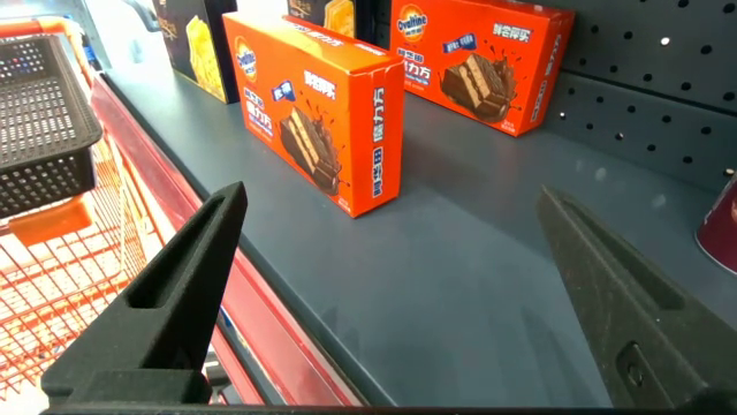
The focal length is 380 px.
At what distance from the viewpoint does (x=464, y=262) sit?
22.3cm

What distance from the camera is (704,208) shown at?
0.268 m

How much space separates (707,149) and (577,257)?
27.0 cm

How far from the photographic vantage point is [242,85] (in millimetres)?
312

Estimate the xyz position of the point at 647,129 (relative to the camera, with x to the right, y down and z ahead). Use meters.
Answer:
(0.226, -0.062, 0.302)

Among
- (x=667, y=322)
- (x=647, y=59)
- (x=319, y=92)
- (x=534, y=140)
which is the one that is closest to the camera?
(x=667, y=322)

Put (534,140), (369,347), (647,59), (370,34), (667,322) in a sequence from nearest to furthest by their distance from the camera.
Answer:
1. (667,322)
2. (369,347)
3. (647,59)
4. (534,140)
5. (370,34)

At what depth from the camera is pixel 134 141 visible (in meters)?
0.361

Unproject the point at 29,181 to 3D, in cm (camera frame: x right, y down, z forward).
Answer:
(-39.4, -3.0, 43.7)

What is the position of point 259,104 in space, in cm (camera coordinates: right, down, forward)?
(-8.5, -8.1, 29.7)

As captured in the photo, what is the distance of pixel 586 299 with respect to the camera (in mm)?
96

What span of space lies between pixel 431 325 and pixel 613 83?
0.268m

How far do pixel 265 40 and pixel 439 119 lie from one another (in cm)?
18.7

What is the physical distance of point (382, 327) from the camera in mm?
187

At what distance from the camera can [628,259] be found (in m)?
0.090

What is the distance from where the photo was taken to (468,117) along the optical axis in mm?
379

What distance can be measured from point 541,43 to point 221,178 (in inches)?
10.67

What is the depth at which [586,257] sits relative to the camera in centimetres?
9.6

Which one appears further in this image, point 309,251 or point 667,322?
point 309,251

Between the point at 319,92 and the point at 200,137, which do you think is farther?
the point at 200,137

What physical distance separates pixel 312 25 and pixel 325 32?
0.020 meters

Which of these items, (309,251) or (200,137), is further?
(200,137)

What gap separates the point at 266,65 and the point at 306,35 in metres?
0.042
